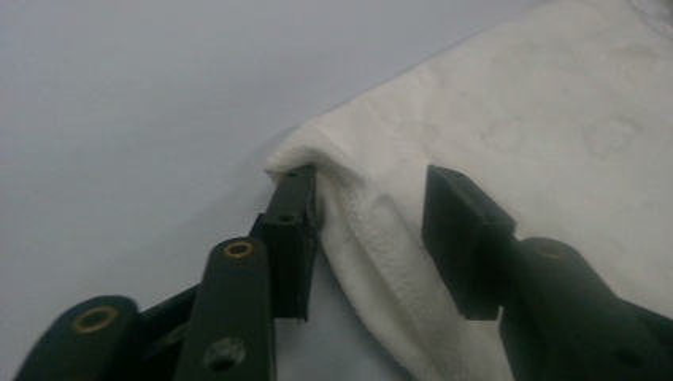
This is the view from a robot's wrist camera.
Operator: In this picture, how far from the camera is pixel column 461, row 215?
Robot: approx. 7.6cm
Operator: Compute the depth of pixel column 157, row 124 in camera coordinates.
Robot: approx. 11.9cm
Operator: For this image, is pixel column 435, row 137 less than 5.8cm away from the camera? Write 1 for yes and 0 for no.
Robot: 0
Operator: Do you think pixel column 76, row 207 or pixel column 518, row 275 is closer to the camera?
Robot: pixel column 518, row 275
